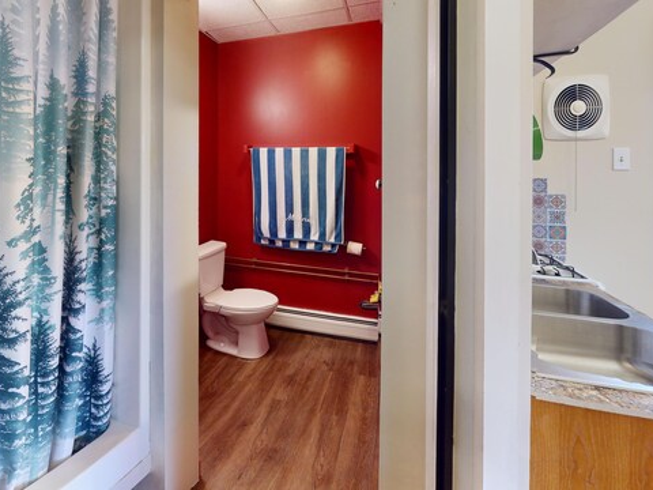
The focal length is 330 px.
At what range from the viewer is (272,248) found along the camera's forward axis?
9.36ft

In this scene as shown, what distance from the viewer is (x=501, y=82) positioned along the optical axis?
0.51 meters

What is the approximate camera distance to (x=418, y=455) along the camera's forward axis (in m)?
0.66

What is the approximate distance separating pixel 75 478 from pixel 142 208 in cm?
82

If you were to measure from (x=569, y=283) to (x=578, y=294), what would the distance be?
0.18 ft

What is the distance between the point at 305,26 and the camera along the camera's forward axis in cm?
254

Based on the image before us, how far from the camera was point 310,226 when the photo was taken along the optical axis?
2673 mm

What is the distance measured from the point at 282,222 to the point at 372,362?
1.26 meters

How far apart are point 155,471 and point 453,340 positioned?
1.19m

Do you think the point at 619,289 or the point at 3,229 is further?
the point at 619,289

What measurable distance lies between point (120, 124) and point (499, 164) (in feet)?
3.75

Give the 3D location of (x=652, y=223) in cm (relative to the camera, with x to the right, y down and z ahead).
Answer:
(158, -10, 184)

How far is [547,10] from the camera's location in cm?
93

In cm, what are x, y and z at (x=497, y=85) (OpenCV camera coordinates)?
(24, -23, 51)

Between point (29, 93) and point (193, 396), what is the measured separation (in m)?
1.14

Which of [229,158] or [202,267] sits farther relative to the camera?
[229,158]

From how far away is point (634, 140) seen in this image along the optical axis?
6.02 ft

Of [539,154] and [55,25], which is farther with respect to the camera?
[539,154]

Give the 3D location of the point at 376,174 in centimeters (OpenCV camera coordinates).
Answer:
(35, -53, 260)

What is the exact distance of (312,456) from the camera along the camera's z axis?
59.3 inches

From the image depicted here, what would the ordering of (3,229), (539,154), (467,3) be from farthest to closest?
(539,154)
(3,229)
(467,3)

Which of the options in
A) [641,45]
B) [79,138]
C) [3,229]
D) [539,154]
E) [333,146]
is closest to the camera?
[3,229]

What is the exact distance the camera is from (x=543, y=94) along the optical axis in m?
1.62
